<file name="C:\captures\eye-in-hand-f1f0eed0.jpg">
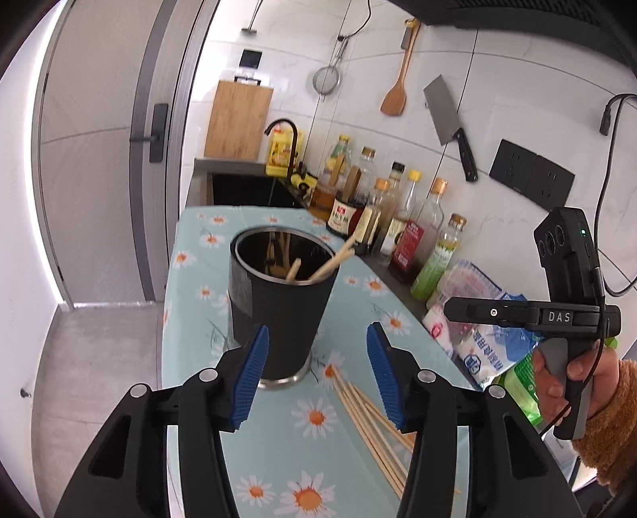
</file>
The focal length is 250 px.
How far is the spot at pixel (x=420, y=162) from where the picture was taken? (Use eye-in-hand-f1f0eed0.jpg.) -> approximately 56.4 cm
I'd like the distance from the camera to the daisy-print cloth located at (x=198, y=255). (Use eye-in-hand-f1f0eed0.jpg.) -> approximately 46.0 cm
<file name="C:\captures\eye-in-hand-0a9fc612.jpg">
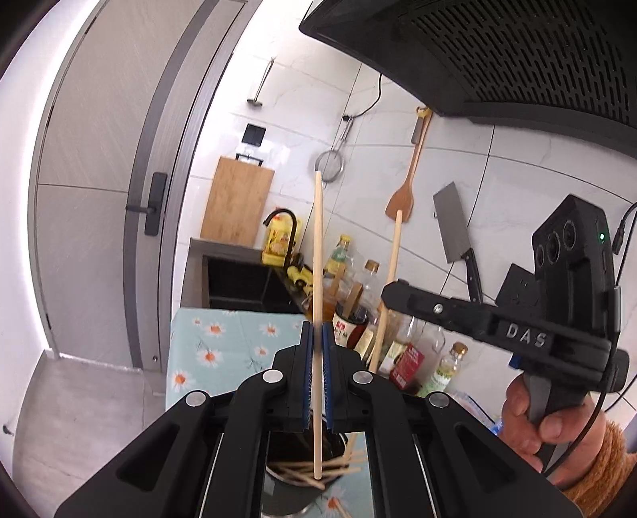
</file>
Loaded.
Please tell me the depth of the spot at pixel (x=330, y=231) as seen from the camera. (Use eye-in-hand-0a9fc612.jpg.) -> approximately 101.6 cm
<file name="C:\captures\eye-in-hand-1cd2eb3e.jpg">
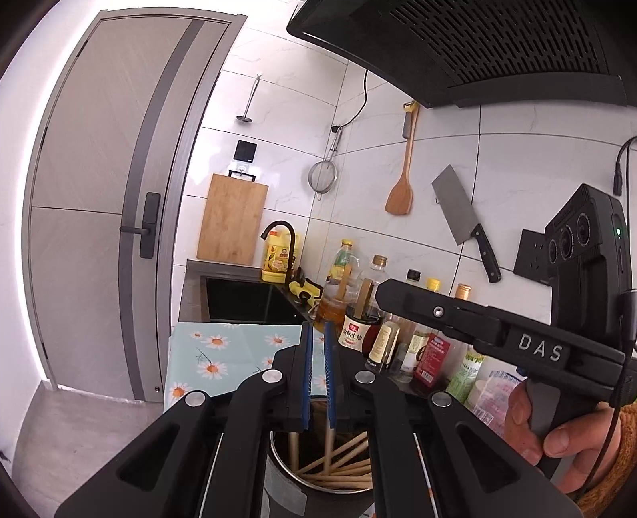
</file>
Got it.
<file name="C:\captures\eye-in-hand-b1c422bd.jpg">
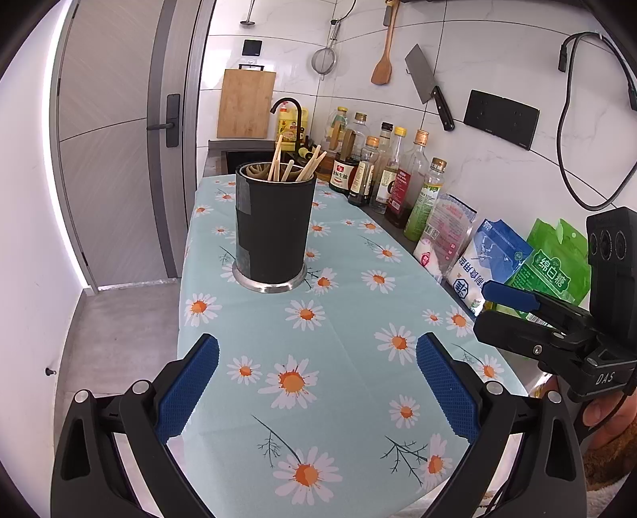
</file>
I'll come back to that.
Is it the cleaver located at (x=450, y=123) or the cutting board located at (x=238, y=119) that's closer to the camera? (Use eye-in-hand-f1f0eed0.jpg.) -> the cleaver
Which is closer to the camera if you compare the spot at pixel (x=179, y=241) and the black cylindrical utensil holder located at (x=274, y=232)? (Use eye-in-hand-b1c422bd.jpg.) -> the black cylindrical utensil holder located at (x=274, y=232)
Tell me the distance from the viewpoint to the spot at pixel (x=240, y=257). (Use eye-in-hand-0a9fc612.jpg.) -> approximately 108.1 cm
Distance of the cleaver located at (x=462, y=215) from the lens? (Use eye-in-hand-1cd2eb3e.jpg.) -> approximately 48.0 cm
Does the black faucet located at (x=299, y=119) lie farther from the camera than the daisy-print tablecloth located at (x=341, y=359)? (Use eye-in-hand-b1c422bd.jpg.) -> yes
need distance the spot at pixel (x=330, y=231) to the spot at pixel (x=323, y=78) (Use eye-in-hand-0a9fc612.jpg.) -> approximately 75.5 cm
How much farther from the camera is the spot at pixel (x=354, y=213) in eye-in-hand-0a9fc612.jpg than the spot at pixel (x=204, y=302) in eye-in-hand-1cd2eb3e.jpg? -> 18.4 cm
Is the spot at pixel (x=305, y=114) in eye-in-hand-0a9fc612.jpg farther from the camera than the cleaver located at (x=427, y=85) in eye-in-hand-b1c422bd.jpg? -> yes
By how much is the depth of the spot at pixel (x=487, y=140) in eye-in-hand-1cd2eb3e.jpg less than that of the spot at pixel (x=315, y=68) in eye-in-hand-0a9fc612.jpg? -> 49.2 cm
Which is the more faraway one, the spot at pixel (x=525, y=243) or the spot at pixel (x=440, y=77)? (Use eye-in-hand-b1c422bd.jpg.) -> the spot at pixel (x=440, y=77)
